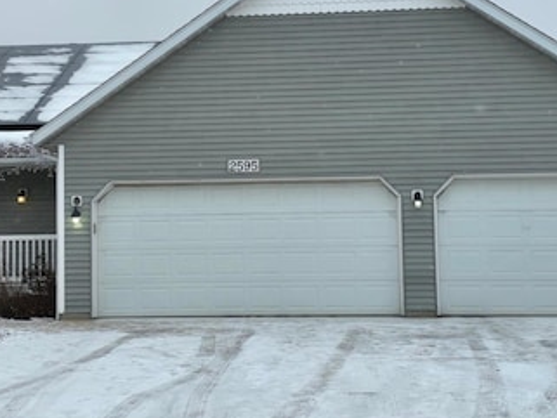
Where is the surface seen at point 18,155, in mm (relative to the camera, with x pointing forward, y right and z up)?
(15845, -4795, 988)

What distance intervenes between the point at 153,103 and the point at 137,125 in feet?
1.47

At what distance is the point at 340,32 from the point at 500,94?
8.79 ft

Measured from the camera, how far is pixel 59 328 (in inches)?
507

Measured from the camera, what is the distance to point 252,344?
10927 millimetres

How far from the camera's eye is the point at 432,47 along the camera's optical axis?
46.3 feet

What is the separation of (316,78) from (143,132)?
2.93m

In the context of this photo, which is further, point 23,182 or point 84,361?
point 23,182

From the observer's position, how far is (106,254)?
555 inches

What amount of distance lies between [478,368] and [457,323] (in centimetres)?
394

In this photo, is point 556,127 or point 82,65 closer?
point 556,127

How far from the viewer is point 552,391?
26.6ft

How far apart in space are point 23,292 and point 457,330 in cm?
719

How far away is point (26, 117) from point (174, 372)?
9.85 m

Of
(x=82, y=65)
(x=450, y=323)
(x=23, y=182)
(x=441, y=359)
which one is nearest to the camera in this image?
(x=441, y=359)

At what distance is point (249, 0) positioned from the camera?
46.6 ft

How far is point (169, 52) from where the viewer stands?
1402cm

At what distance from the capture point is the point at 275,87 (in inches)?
557

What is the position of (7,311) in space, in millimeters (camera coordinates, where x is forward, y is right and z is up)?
(14415, -4508, -1708)

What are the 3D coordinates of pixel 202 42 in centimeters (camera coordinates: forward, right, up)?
(1418, -125, 272)

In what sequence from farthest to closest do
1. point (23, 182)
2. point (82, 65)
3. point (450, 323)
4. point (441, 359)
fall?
1. point (82, 65)
2. point (23, 182)
3. point (450, 323)
4. point (441, 359)

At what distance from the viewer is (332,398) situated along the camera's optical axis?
7.79m
